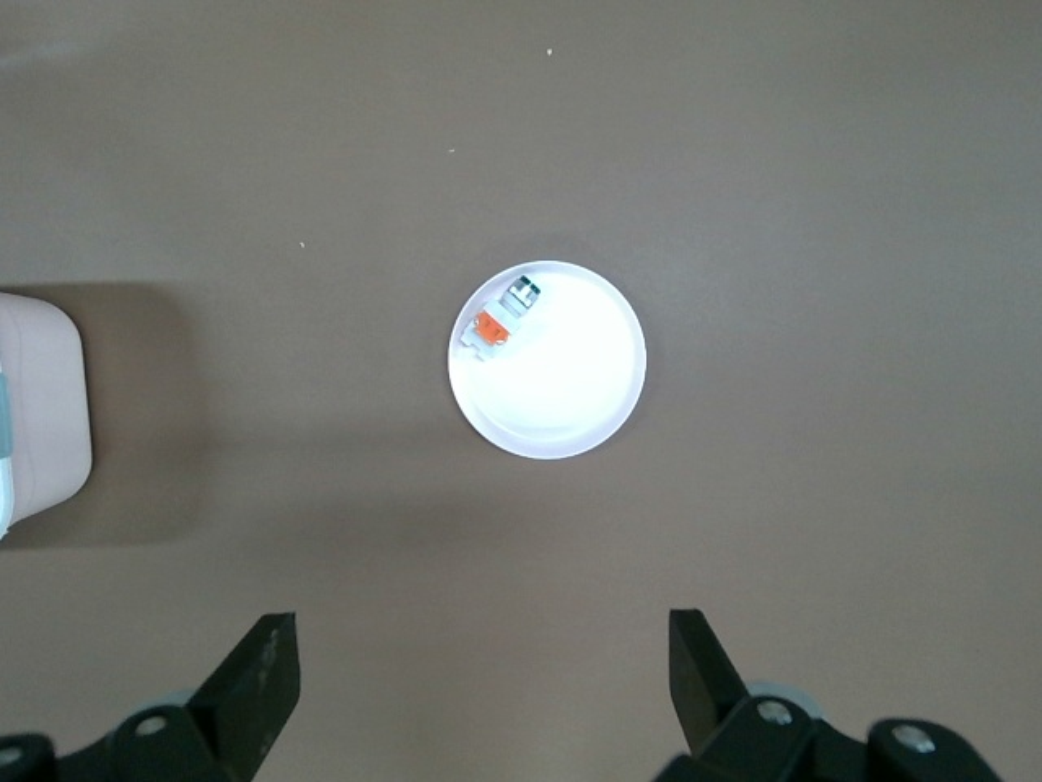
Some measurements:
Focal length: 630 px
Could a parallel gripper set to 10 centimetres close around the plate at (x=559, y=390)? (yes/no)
no

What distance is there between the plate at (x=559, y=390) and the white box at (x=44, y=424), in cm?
around 45.0 centimetres

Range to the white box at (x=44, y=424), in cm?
around 53.2 centimetres

